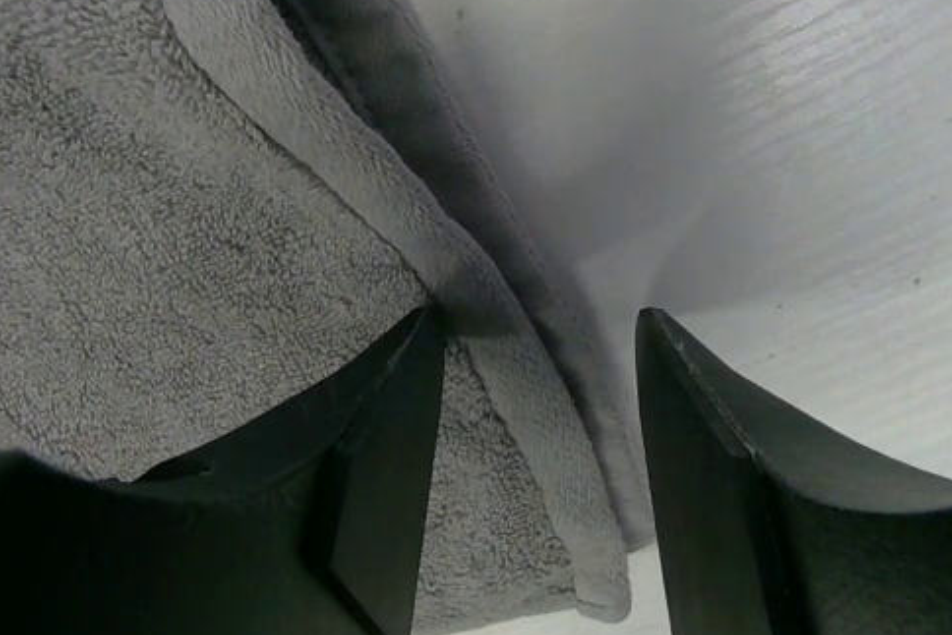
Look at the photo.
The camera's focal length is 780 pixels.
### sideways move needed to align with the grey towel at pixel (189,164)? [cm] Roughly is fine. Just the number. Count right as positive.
-6

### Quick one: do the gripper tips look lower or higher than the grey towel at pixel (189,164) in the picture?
lower

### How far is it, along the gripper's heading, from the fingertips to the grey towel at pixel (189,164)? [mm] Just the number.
13

